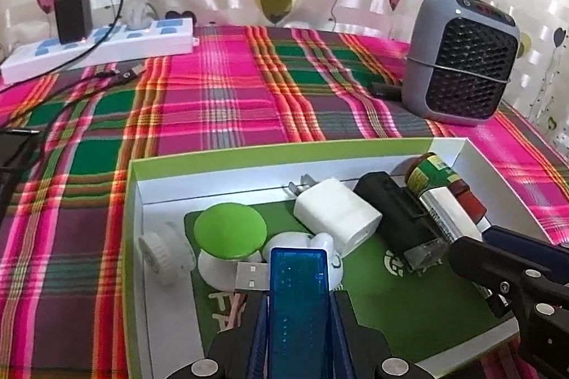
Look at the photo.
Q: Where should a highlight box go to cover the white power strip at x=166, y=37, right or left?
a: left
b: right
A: a
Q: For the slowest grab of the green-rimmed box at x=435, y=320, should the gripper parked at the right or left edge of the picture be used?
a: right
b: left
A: b
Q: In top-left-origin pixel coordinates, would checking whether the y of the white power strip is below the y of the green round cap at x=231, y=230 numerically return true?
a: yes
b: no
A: a
